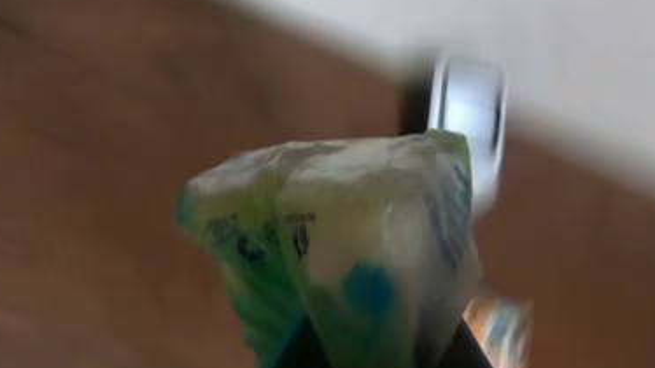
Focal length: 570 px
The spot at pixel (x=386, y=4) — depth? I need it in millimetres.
I'd estimate 546 mm.
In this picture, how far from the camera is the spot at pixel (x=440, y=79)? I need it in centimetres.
Its depth is about 52.9 cm.
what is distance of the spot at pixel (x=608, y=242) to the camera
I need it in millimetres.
667 mm.
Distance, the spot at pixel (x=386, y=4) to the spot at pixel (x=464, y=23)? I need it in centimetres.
Around 8.1 cm, point to point.
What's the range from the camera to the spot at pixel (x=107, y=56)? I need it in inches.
Maybe 19.8 in.
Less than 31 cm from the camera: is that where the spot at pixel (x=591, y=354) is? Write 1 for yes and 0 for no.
0
